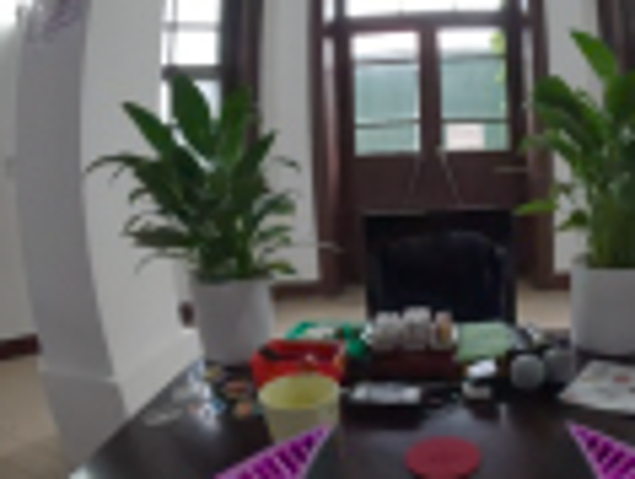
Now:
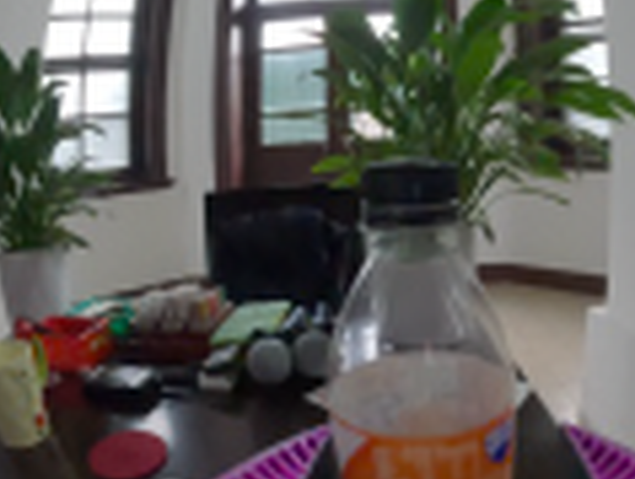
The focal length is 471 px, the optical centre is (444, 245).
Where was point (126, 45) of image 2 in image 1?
[214, 56]
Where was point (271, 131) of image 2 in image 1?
[366, 142]
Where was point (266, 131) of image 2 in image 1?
[360, 142]
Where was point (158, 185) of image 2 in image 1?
hidden
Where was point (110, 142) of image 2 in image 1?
hidden
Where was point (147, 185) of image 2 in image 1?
hidden
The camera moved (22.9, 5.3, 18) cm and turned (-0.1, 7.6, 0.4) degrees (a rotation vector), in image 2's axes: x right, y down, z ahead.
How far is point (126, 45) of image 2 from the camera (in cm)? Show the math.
In image 1: (214, 56)
Lens distortion: too large to triangulate
Estimated depth ≈ 290.1 cm
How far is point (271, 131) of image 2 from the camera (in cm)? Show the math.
In image 1: (366, 142)
Lens distortion: too large to triangulate
Estimated depth ≈ 358.3 cm
